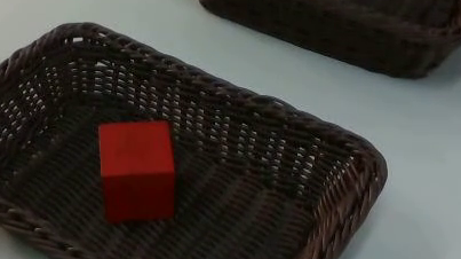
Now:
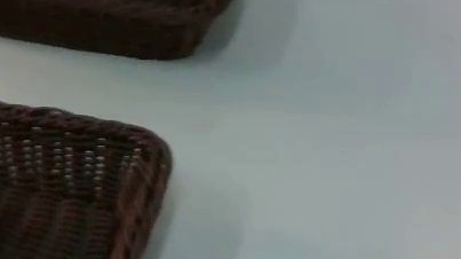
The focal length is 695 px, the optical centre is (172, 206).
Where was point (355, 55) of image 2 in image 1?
out of view
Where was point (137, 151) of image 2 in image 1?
[351, 159]
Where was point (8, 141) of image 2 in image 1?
[227, 121]
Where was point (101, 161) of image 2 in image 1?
[311, 160]
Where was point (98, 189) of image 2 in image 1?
[302, 187]
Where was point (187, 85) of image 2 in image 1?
[411, 106]
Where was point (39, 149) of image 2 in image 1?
[254, 135]
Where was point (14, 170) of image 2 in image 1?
[225, 149]
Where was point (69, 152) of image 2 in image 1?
[281, 145]
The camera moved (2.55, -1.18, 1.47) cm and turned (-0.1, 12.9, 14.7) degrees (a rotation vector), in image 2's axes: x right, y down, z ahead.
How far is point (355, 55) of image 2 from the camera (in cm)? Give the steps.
Same point in image 1: out of view, so can't triangulate
Depth ≈ 62.3 cm
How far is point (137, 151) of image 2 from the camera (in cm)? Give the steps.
Same point in image 1: (351, 159)
Lens distortion: small
Corrected for the turn = (351, 159) rotated by (0.1, -12.9, -14.7) degrees = (175, 136)
Disparity in x = 175 - 137 = 38 px
Pixels from centre = 175 - 172 = 3 px
Depth = (focal length × move right - pixels from centre × move ahead) / disparity = (695 × 2.55 - 3 × 1.47) / 38 = (1772.25 - 4.41) / 38 = 1767.84 / 38 = 46.5 cm
